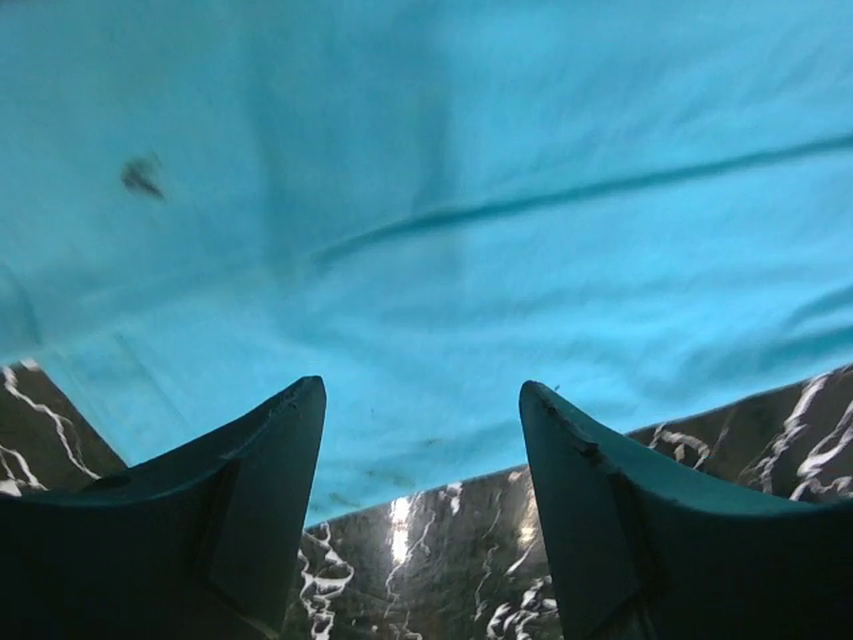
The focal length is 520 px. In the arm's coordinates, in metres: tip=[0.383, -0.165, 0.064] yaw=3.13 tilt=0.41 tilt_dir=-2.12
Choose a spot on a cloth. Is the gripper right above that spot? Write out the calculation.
Cloth: at (440, 203)
Where the gripper would land: (394, 313)
Error right in the image ≈ 0.017 m
Error up in the image ≈ 0.039 m
Image right, in the arm's axes = (cos(yaw), sin(yaw)) = (cos(3.13), sin(3.13)) = (-1.000, 0.012)
Image up, in the arm's axes = (-sin(yaw), cos(yaw)) = (-0.012, -1.000)
Move = error right · image right + error up · image up = 0.017 · (-1.000, 0.012) + 0.039 · (-0.012, -1.000) = (-0.017, -0.039) m
Target = tip + move = (0.383, -0.165) + (-0.017, -0.039) = (0.366, -0.204) m
Distance to move = √((-0.017)² + (-0.039)²) = 0.043 m
Lined up (within 0.02 m)? 0.043 ≥ 0.02, so no
